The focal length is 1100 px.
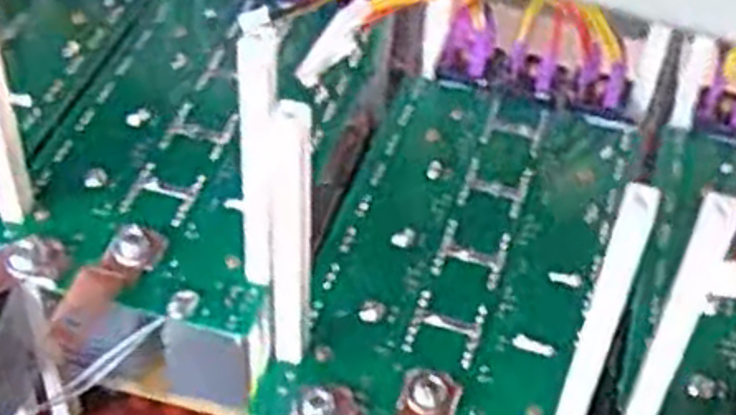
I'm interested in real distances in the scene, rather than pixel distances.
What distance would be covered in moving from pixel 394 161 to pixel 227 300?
0.393ft

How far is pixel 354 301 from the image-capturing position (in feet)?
1.58

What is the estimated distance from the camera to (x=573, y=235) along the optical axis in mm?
510

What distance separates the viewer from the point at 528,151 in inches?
21.73

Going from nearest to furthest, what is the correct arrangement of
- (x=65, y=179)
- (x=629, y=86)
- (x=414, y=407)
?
(x=414, y=407), (x=65, y=179), (x=629, y=86)

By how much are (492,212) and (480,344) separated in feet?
0.27

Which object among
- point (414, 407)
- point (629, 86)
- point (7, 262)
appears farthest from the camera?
point (629, 86)

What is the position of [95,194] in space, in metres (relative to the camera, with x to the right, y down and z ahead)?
(-0.126, -0.006, 0.516)

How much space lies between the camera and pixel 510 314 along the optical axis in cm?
47.6

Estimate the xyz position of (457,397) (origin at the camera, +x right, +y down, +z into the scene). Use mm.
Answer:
(36, 77, 442)

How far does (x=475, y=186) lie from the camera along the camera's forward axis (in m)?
0.53

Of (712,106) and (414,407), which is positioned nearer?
(414,407)

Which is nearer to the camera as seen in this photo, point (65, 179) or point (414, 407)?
point (414, 407)

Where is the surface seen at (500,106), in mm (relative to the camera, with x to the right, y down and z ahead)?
(69, -53, 574)

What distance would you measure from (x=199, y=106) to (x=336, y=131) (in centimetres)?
7.1

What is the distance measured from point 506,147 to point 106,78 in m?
0.21

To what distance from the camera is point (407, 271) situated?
493mm

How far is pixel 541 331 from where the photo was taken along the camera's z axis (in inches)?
18.53

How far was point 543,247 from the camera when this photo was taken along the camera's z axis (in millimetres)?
507

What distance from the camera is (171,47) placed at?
600 millimetres

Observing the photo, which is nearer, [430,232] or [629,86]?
[430,232]

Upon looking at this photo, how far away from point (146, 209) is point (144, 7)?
0.16m

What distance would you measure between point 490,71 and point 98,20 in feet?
0.71
